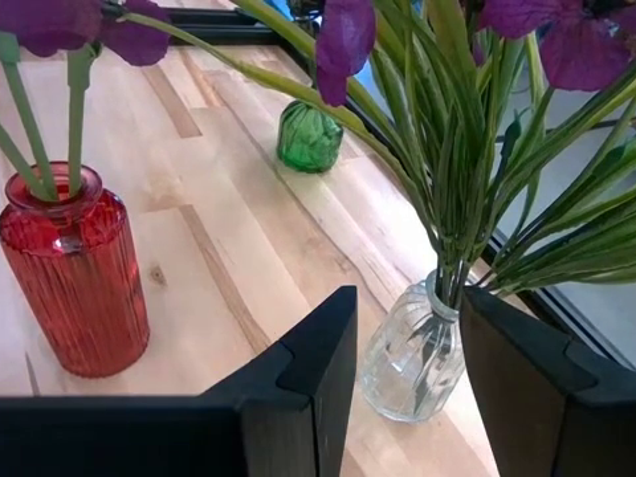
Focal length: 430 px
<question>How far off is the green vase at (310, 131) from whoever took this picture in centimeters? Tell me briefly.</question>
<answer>42.3 cm or so.</answer>
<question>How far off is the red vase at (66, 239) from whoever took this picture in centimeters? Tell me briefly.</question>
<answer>19.7 cm or so.</answer>
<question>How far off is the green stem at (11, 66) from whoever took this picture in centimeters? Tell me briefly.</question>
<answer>16.6 cm or so.</answer>
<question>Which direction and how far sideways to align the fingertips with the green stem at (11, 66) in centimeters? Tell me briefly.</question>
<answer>Close to 15.4 cm to the left.</answer>
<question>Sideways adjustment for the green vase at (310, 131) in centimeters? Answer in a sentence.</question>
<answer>My estimate is 7.7 cm to the left.</answer>
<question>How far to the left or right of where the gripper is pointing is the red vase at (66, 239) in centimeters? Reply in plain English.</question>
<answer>Roughly 15.5 cm to the left for the red vase at (66, 239).</answer>
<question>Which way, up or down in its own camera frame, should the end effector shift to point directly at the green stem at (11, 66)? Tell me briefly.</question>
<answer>Up, as the camera sees it.</answer>
